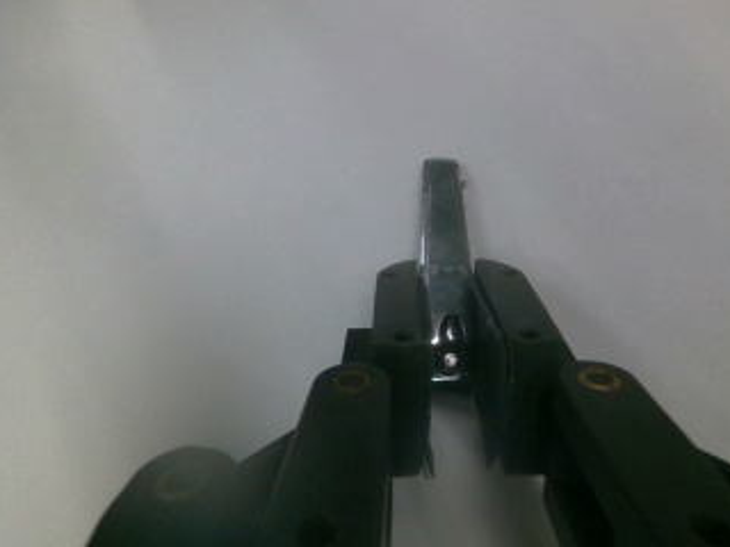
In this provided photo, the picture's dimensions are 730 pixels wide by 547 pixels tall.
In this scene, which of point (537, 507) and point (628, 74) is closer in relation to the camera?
point (537, 507)

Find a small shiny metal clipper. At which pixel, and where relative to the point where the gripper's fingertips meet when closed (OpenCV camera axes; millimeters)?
[443, 233], offset (-2, -14, -17)

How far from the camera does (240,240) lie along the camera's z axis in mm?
125

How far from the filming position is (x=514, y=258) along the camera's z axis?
0.373ft

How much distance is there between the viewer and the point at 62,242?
13.1 centimetres

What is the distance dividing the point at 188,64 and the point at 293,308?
82 millimetres

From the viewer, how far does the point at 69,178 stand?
138 millimetres

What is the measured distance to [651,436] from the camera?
0.179 ft

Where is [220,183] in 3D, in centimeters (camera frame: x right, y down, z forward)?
(-3.7, -2.3, 13.1)

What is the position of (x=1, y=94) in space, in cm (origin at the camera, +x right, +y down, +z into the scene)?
(-10.5, -5.2, 15.2)

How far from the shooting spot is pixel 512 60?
0.13 meters

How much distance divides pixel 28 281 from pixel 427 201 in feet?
0.33

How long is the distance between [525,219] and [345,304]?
0.05m

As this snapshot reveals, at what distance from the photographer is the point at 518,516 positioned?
95 mm

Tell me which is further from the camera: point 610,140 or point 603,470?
point 610,140

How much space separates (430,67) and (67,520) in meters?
0.14

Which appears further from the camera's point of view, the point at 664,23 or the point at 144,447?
the point at 664,23

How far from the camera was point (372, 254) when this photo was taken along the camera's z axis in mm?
119
